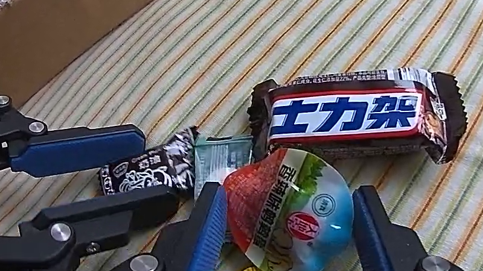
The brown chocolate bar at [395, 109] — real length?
3.2 inches.
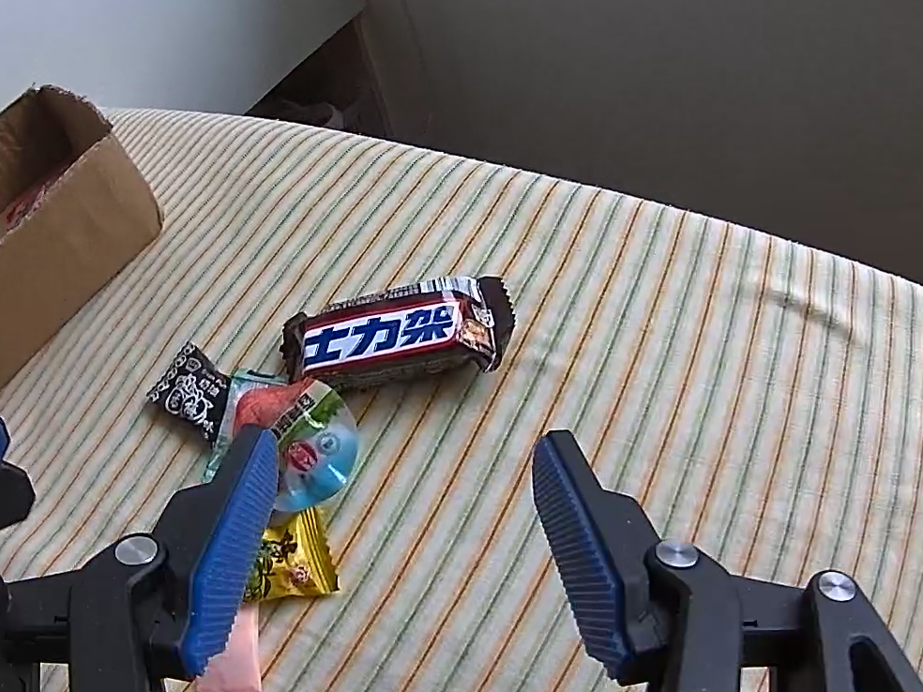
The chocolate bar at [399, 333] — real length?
3.2 inches.
